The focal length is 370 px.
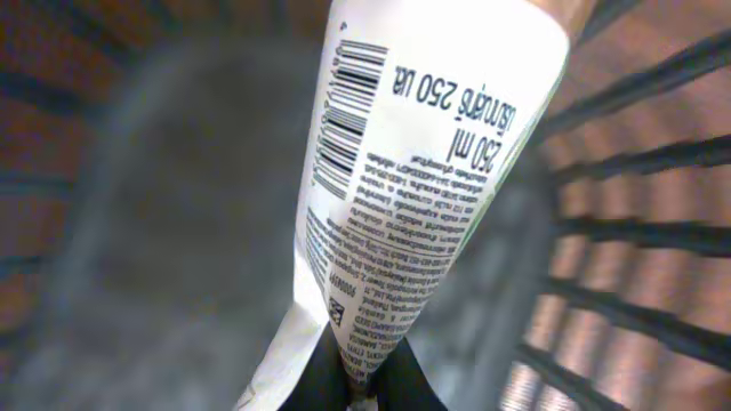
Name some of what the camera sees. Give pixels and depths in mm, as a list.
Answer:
- white tube (423, 206): 66 mm

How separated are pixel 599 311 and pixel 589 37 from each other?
0.103m

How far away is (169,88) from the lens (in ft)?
0.543

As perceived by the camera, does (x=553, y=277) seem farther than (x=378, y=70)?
Yes

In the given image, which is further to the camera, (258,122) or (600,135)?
(258,122)

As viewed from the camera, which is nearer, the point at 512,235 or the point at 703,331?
the point at 703,331

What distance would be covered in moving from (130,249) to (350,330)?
0.141m

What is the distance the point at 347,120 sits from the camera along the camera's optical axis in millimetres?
71

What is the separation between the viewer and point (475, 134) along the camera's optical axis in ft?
0.206

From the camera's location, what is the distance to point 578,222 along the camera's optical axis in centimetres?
17.0

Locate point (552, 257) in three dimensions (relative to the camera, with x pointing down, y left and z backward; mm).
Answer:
(25, -91, -181)

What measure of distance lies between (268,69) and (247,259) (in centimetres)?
8.8

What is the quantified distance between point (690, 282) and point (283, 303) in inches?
6.15

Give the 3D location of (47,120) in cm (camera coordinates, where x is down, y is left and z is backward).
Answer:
(-3.4, 12.5, -14.4)

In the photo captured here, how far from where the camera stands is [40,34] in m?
0.130

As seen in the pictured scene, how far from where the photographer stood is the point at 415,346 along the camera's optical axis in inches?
7.24

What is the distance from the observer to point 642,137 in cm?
13.1

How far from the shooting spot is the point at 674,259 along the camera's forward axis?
12.3 cm
